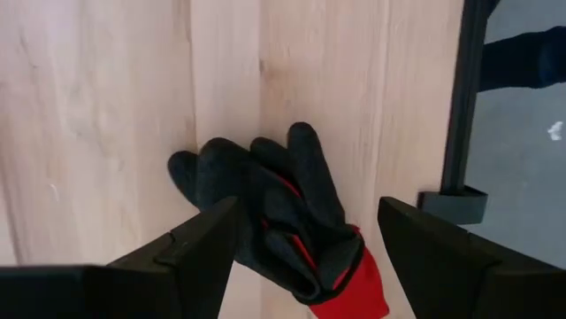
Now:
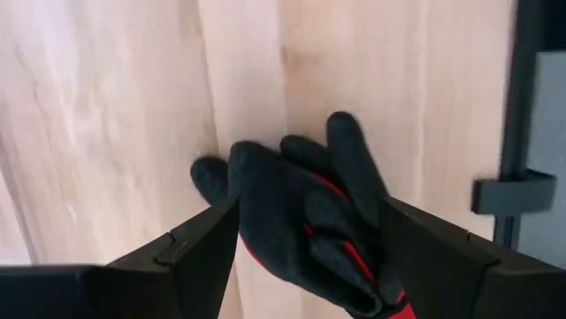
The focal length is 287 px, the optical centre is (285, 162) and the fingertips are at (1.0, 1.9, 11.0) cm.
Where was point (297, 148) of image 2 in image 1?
[263, 149]
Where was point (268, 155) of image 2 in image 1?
[237, 153]
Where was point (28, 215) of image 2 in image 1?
[13, 189]
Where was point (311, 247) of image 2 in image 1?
[265, 237]
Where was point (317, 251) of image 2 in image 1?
[269, 241]
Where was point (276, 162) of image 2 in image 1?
[241, 161]
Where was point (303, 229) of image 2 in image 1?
[260, 222]
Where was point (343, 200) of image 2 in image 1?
[298, 199]
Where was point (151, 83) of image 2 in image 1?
[141, 79]
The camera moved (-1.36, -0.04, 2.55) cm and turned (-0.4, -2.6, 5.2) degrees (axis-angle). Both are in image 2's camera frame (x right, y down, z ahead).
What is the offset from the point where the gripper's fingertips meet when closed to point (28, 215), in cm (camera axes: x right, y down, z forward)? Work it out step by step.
In image 1: (13, 189)
Lens distortion: small
Without the rotation = (13, 189) rotated by (0.4, 2.6, -5.2) degrees = (40, 209)
Parallax in x = 40 - 28 = 12 px
Pixels from centre = 40 - 285 = -245 px
Depth = (focal length * move right - pixels from centre * move ahead) / parallax = (287 * (-1.36) - (-245) * 2.55) / 12 = (-390.32 - (-624.75)) / 12 = 234.43 / 12 = 19.5 cm
Right of the camera ~ -17.7 cm
Down from the camera ~ 3.7 cm
From the fingertips = (right, down, depth) - fingertips = (-17.7, 3.7, 19.5) - (1.0, 1.9, 11.0) = (-18.7, 1.8, 8.5) cm
Between the fingers? no
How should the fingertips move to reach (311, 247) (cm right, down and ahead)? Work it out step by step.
In image 1: (265, 237)
Lens distortion: small
Without the rotation = (265, 237) rotated by (0.4, 2.6, -5.2) degrees = (285, 236)
Parallax in x = 285 - 311 = -26 px
Pixels from centre = 285 - 285 = 0 px
Depth = (focal length * move right - pixels from centre * move ahead) / parallax = (287 * (-1.36) - 0 * 2.55) / (-26) = (-390.32 - 0) / (-26) = -390.32 / (-26) = 15.0 cm
Right of the camera = (x - centre x) * depth / focal length = (311 - 285) * 15.0 / 287 = 1.4 cm
Down from the camera = (y - centre y) * depth / focal length = (247 - 162) * 15.0 / 287 = 4.4 cm
From the fingertips = (right, down, depth) - fingertips = (1.4, 4.4, 15.0) - (1.0, 1.9, 11.0) = (0.4, 2.5, 4.0) cm
Between the fingers? no
